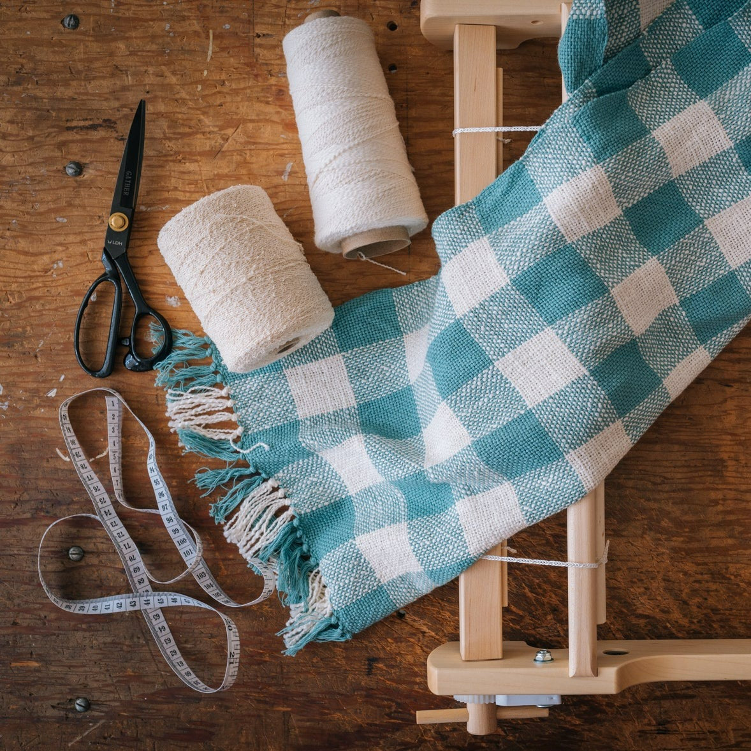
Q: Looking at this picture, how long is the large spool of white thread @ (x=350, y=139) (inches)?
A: 8.0 in
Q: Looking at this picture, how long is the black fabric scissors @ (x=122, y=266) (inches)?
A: 9.4 in
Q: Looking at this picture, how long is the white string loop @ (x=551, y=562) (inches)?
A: 3.9 in
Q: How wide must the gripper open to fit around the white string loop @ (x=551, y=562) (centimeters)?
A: 0.4 cm
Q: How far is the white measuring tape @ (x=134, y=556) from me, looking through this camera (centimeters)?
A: 84.3 cm
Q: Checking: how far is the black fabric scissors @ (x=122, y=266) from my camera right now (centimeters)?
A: 82.5 cm
